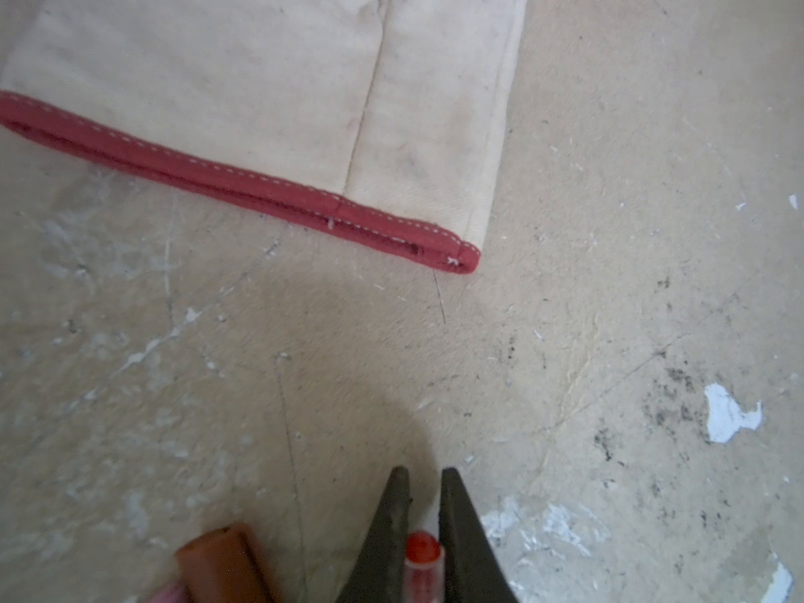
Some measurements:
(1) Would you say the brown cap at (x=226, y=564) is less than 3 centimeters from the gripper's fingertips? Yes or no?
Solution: no
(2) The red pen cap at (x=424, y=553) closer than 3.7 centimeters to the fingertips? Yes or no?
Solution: yes
